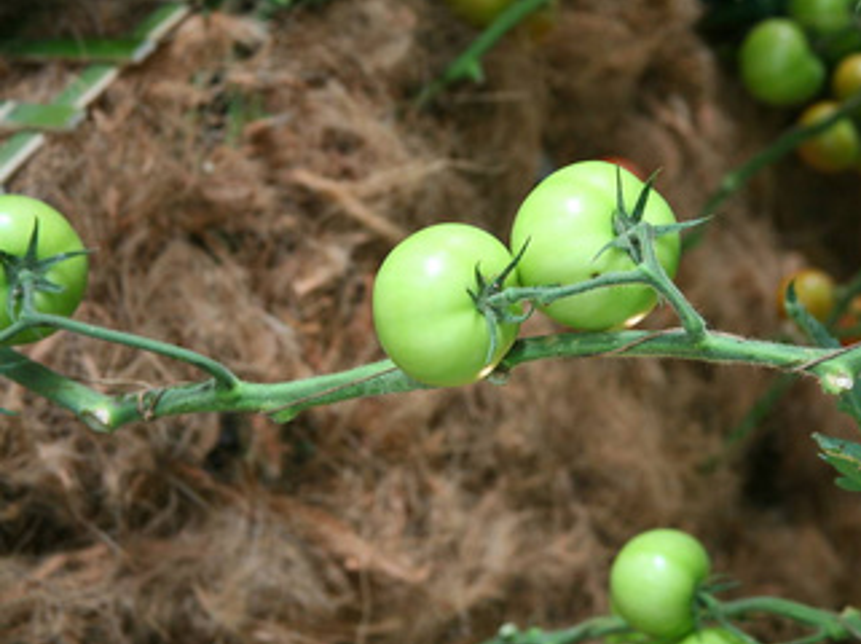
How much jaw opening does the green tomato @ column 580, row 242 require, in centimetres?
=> Approx. 5.0 cm
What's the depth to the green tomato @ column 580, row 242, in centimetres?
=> Approx. 54.4 cm
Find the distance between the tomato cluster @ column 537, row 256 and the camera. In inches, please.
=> Approx. 21.7 in
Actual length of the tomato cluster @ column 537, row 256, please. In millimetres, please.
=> Approx. 96 mm
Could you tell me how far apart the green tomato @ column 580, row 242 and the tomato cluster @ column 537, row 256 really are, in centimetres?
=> Approx. 1.6 cm
